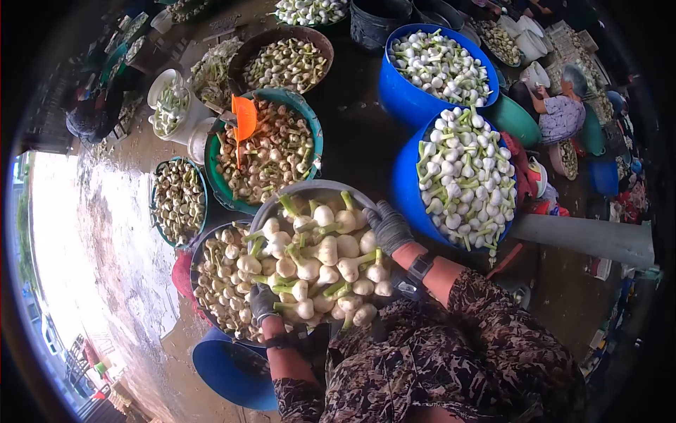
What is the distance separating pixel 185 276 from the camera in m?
1.024

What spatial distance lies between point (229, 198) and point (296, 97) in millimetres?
505

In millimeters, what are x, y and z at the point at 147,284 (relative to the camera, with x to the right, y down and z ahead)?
(-1724, 621, 1287)

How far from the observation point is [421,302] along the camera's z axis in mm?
561

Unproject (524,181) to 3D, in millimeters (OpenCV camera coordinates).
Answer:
(908, -168, 762)

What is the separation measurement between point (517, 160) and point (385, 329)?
3.445 ft

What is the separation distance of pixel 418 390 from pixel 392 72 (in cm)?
103.7

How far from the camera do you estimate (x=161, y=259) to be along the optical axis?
124.5 cm

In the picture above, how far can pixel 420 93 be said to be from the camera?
763 millimetres

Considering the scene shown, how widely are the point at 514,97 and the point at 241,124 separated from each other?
1.612 metres

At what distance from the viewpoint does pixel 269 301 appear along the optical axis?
1.473ft

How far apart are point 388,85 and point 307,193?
2.559 ft

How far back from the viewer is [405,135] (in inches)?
42.80

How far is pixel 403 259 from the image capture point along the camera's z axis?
16.10 inches

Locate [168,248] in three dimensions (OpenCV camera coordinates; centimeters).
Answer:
(-127.2, 24.7, 122.4)

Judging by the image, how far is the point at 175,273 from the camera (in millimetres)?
1052

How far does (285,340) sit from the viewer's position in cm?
39.6

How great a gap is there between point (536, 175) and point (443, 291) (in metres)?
1.070
